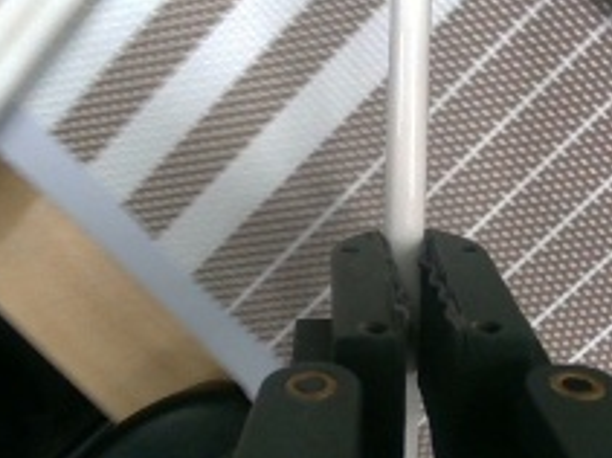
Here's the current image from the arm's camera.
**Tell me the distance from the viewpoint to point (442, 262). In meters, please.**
About 0.086 meters

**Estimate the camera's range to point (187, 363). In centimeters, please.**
About 16.9 centimeters

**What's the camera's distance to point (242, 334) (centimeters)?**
About 14.9 centimeters

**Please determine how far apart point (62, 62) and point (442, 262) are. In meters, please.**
About 0.102 meters

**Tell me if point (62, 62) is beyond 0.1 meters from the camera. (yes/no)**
Yes

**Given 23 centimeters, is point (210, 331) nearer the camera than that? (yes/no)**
Yes

